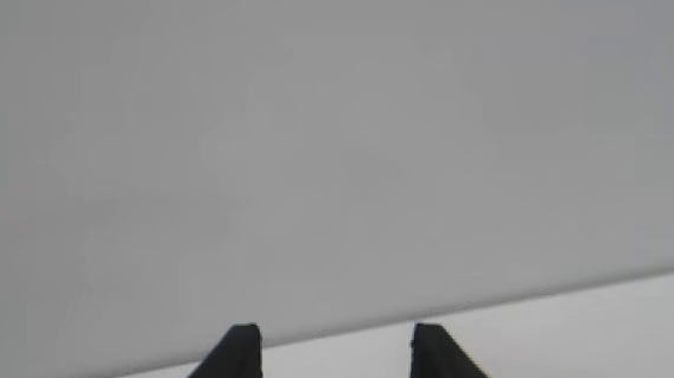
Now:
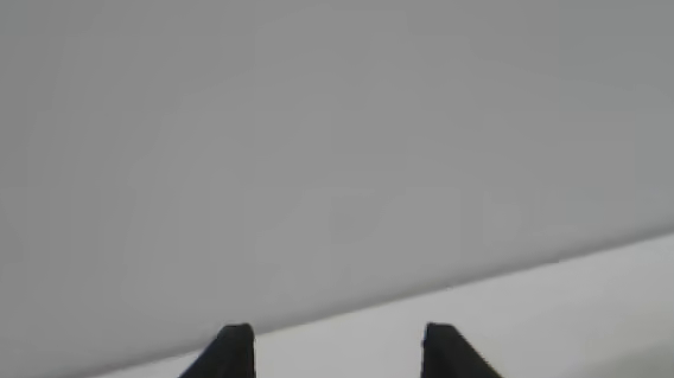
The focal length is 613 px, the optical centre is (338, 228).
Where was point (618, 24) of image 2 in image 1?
[583, 100]
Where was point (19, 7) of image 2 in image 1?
[14, 80]
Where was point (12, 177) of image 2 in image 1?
[2, 219]
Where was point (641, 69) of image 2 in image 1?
[599, 137]
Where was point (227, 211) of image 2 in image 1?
[202, 248]
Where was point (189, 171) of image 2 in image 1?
[169, 215]
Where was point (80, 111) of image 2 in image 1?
[68, 167]
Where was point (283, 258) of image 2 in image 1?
[251, 284]
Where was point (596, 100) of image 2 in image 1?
[554, 161]
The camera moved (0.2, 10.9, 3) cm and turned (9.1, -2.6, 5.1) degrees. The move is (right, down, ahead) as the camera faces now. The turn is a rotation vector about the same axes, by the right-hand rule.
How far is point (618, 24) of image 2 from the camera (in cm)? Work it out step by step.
In image 1: (583, 100)
Lens distortion: small
Without the rotation = (583, 100) rotated by (-9.1, 2.6, -5.1) degrees = (602, 175)
Shift in y = 175 − 24 = 151 px
Pixels from centre = 175 − 228 = -53 px
Depth = (focal length × move down − pixels from centre × move ahead) / shift = (613 × 10.9 − (-53) × 3) / 151 = (6681.7 − (-159)) / 151 = 6840.7 / 151 = 45.3 cm
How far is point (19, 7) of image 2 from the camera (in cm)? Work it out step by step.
In image 1: (14, 80)
Lens distortion: small
Without the rotation = (14, 80) rotated by (-9.1, 2.6, -5.1) degrees = (48, 209)
Shift in y = 209 − 7 = 202 px
Pixels from centre = 209 − 228 = -19 px
Depth = (focal length × move down − pixels from centre × move ahead) / shift = (613 × 10.9 − (-19) × 3) / 202 = (6681.7 − (-57)) / 202 = 6738.7 / 202 = 33.4 cm
